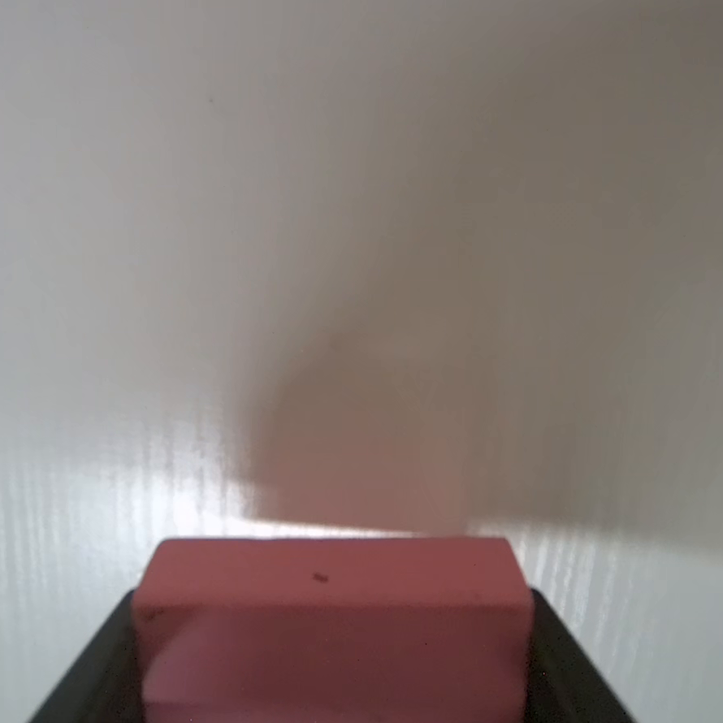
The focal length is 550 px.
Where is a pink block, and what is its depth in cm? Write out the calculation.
Pixel: (318, 646)
Endpoints: (139, 645), (528, 645)
Size in the image = 528 − 139 = 389 px
Physical size ≈ 6.0 cm
Distance = focal length × physical size / size in the image = 550 × 6.0 / 389 = 8.5 cm
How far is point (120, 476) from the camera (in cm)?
11.9
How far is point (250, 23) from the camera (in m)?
0.100
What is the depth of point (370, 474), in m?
0.115
